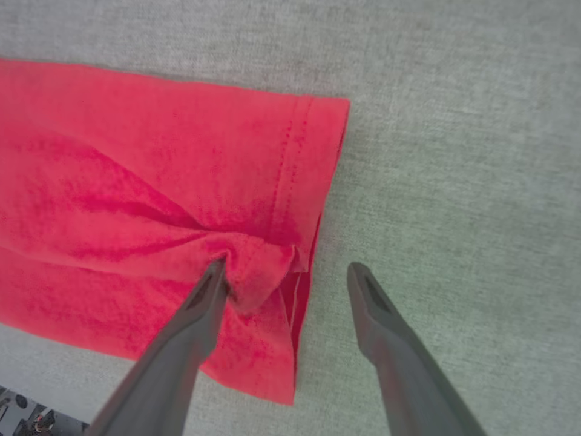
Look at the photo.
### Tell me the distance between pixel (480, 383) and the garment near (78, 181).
186 millimeters

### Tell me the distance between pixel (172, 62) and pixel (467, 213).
128 millimeters

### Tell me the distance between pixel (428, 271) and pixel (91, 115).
145 millimeters

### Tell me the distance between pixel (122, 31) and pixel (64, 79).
31 millimeters

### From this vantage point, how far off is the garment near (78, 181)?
124 millimeters

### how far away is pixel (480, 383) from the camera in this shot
119 millimeters

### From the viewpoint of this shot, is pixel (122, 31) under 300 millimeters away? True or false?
true

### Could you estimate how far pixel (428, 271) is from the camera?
116 millimeters

